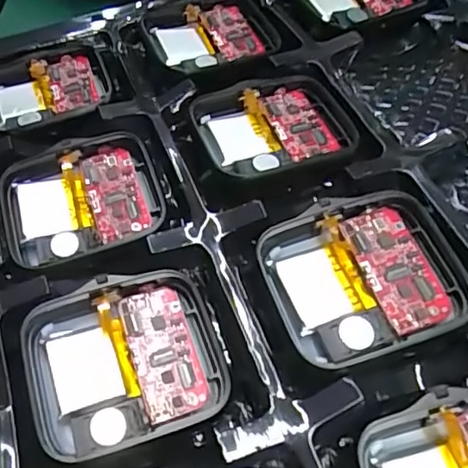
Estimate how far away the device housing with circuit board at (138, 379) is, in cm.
12.9
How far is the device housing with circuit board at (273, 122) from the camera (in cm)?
16.4
